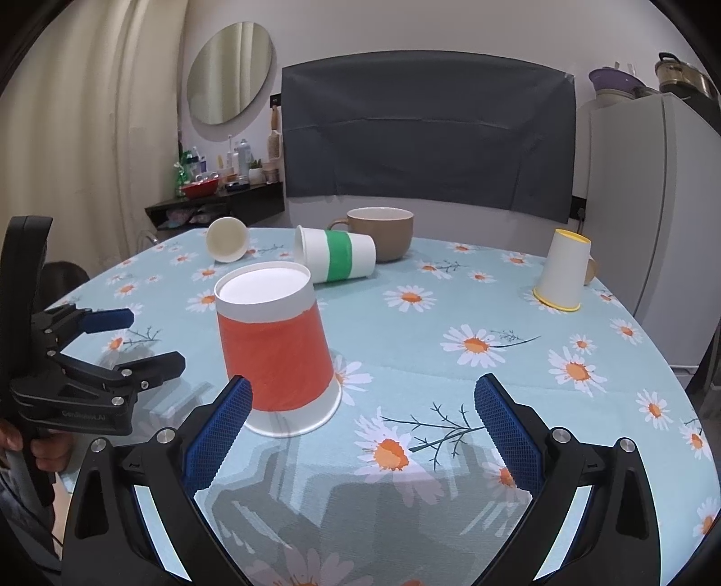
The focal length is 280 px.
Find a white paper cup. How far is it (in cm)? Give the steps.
Location: (334, 255)
Opposite edges: (331, 280), (337, 230)
Apparent size = √((337 - 331)² + (280 - 230)²) = 50 px
True size ≈ 5.9 cm
Depth = focal length · true size / apparent size = 280 · 5.9 / 50 = 33.0 cm
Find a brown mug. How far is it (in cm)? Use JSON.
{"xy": [389, 226], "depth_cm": 36.0}
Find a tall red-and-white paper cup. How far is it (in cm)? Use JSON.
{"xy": [274, 342], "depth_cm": 12.9}
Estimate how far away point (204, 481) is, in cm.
6.2
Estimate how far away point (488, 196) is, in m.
0.862
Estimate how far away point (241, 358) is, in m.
0.131
